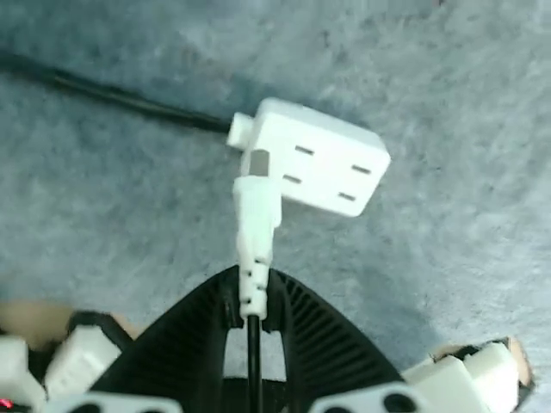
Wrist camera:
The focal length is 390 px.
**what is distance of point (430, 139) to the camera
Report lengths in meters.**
approx. 0.155 meters

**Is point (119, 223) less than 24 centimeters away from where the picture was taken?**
yes

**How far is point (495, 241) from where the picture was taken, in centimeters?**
approx. 19.0 centimeters

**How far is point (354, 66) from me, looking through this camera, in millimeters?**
approx. 136 millimeters

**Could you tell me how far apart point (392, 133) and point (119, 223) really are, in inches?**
approx. 4.5 inches

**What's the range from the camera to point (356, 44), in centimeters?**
approx. 13.2 centimeters

